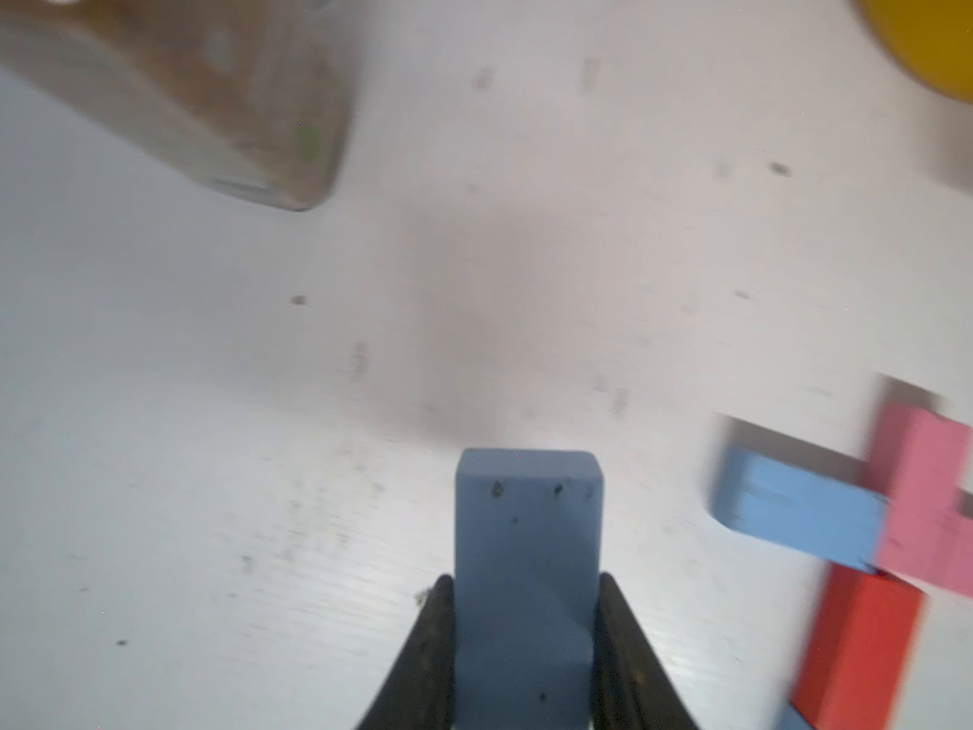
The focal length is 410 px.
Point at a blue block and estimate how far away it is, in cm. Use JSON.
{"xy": [526, 496], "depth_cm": 7.8}
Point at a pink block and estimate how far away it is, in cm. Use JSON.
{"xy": [918, 452], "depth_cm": 15.8}
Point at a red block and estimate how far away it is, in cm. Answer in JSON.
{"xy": [869, 610], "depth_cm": 15.6}
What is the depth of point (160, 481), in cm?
14.4
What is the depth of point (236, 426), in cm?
14.6
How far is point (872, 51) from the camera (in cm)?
16.7
